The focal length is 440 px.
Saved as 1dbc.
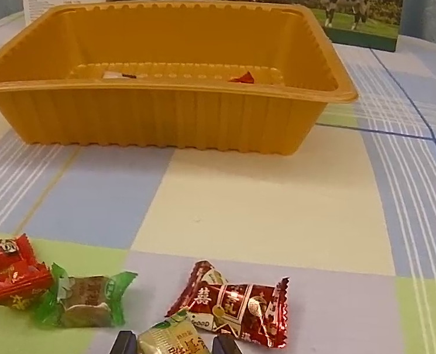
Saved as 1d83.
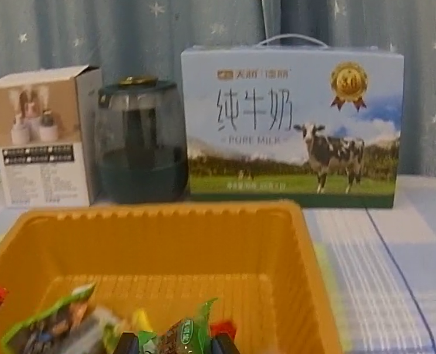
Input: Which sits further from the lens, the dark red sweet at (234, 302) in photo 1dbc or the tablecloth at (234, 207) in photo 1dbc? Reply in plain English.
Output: The tablecloth is the more distant one.
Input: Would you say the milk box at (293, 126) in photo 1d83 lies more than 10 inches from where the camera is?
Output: Yes.
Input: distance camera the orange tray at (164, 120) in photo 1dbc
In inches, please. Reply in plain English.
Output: Its depth is about 11.7 inches.
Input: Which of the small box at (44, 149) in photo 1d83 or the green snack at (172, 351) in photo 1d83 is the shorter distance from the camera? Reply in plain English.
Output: The green snack.
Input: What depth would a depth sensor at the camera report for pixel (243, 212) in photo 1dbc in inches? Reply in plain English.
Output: Depth: 10.3 inches.
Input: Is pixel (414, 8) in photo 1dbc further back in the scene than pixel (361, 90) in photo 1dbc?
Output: Yes.
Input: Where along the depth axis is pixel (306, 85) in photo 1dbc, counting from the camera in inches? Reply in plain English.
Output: Its depth is about 13.8 inches.
